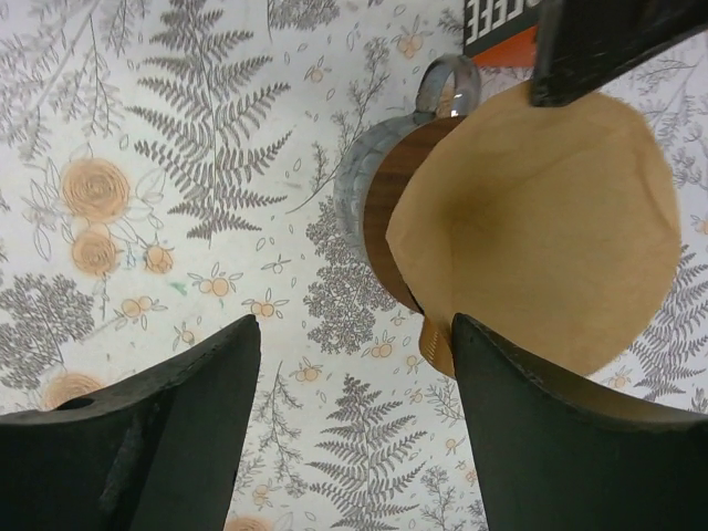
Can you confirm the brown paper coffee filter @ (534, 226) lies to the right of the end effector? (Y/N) Y
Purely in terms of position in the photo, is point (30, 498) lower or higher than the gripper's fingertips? lower
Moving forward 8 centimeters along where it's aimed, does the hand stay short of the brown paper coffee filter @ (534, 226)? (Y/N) N
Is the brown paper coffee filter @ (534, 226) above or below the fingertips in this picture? above
